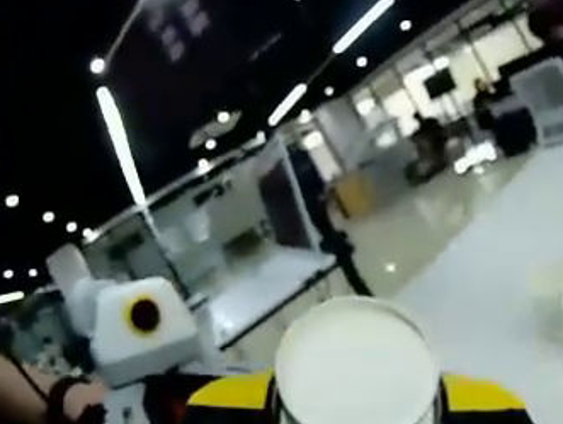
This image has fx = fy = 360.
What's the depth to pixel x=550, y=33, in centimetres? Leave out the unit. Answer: 174.7
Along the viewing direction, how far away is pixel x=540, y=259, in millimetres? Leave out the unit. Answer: 483
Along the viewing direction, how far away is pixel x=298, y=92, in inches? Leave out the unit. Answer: 226.0
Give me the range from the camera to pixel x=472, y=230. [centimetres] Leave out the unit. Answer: 78.5
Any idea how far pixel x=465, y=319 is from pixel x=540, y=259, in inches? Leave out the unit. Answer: 6.7
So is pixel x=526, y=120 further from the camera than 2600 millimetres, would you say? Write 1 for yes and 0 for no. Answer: 1
